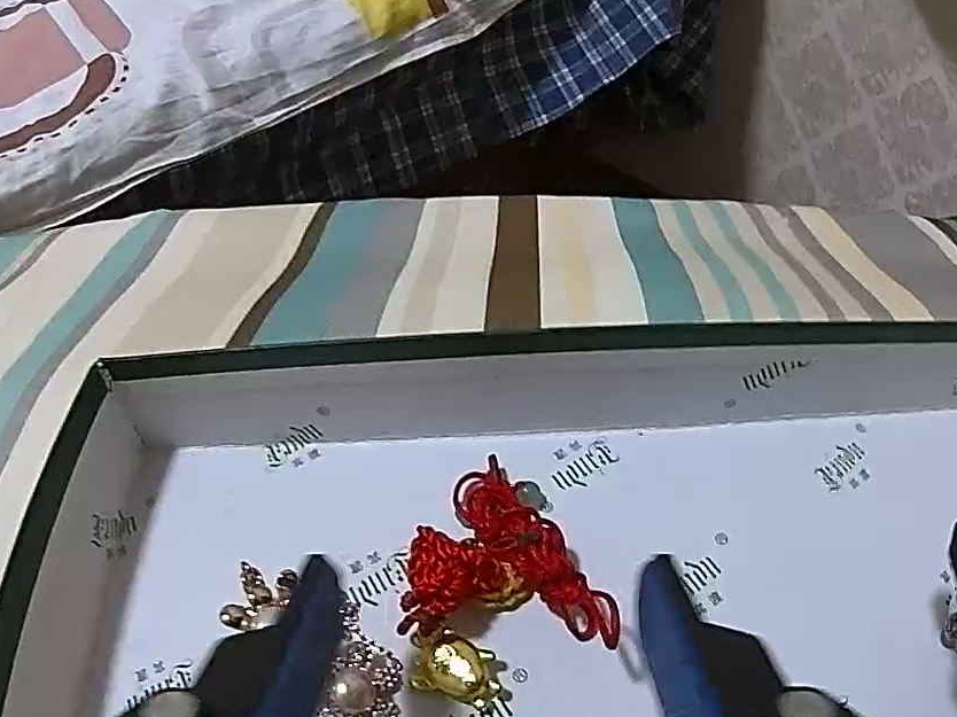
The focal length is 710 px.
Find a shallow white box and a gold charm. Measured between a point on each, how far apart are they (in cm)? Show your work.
Shallow white box: pixel (807, 467), depth ≈ 17.7 cm
Gold charm: pixel (456, 669), depth ≈ 14.2 cm
Offset in the image plane ≈ 10.0 cm
Depth offset = 17.7 - 14.2 = 3.5 cm
Total distance = sqrt(offset in the image plane^2 + depth offset^2) = sqrt(10.0^2 + 3.5^2) = 10.6 cm
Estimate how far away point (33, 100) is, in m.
0.38
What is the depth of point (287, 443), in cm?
18.8
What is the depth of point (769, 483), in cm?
17.5
